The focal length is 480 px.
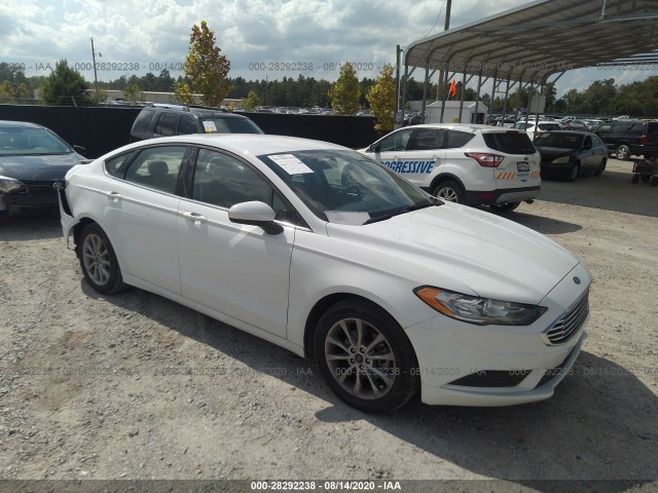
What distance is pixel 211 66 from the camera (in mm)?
26469

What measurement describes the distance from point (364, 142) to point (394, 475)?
21400 mm

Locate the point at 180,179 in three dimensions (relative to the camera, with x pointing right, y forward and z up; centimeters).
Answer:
(-118, 385, 53)

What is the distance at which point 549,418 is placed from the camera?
10.0 ft

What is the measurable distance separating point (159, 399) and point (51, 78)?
43.8 metres

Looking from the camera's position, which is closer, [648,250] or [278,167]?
[278,167]

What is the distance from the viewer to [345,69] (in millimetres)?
34000

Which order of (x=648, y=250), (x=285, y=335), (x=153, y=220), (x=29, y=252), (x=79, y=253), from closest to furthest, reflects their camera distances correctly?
(x=285, y=335) < (x=153, y=220) < (x=79, y=253) < (x=29, y=252) < (x=648, y=250)

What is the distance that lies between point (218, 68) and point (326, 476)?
27070mm

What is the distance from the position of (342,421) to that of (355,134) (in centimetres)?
2048

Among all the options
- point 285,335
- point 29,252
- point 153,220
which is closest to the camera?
point 285,335

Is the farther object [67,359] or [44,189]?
[44,189]

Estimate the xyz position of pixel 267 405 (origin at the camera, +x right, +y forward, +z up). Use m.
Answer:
(-0.39, 3.10, -1.02)

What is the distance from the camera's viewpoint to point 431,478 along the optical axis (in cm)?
253

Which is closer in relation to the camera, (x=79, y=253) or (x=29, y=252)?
(x=79, y=253)

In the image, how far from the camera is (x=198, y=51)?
26.5m

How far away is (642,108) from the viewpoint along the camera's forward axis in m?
69.9

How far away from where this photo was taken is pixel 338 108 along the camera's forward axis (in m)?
34.6

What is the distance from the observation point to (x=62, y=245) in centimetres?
629

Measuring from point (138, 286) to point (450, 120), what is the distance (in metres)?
30.4

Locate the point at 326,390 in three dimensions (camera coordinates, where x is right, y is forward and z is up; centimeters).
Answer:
(-2, 326, -97)

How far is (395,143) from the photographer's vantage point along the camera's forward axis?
9469 millimetres

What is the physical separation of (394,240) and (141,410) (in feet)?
6.18
